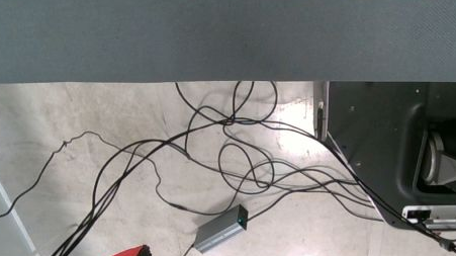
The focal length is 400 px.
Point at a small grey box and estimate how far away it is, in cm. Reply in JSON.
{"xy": [230, 224], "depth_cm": 137.0}
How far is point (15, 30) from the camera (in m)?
0.202
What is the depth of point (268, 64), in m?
0.212
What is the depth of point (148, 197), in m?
1.416
